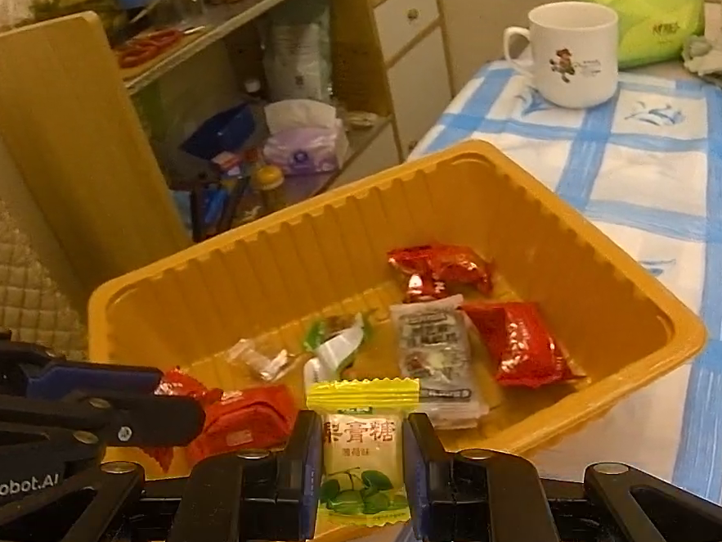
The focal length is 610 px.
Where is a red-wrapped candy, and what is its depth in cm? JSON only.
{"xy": [528, 359], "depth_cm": 30.0}
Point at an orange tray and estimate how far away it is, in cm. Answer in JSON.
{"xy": [261, 281], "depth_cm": 37.9}
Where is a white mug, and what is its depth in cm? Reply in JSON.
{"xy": [569, 67], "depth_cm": 49.7}
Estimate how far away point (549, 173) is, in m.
0.461
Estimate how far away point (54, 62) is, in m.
0.703
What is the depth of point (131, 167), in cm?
76.9
